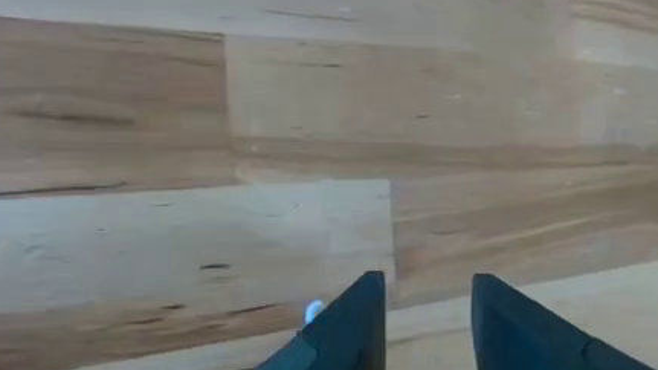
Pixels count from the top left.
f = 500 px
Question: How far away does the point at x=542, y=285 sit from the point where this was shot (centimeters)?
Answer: The point at x=542, y=285 sits about 17.7 centimeters away.

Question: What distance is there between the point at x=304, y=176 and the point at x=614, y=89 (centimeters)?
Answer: My estimate is 13.3 centimeters.

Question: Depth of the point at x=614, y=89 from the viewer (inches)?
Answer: Maybe 7.4 inches.

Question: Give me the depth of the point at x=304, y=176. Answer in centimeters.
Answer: Maybe 15.0 centimeters.

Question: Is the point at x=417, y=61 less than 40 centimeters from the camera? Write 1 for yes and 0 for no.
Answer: 1

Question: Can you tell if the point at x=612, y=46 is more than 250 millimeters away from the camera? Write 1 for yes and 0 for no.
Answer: 0

